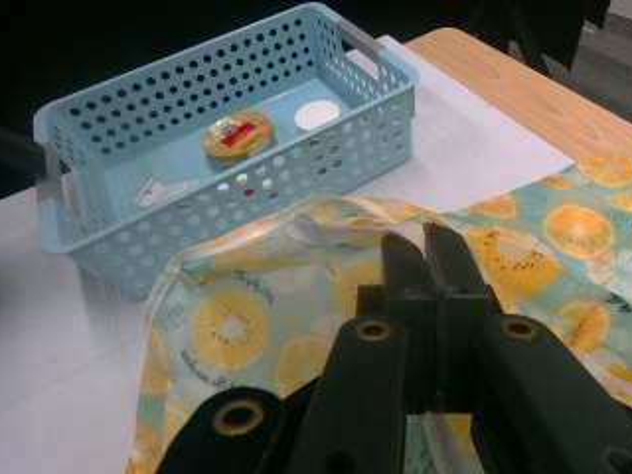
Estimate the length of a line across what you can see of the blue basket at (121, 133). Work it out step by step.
Actual size ≈ 29.0 cm
Opposite edges: (43, 221), (416, 75)
Apparent size = sqrt((416 - 43)^2 + (221 - 75)^2) = 401 px
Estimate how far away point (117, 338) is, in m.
0.325
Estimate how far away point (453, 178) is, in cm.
38.1
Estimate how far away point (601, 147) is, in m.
0.409
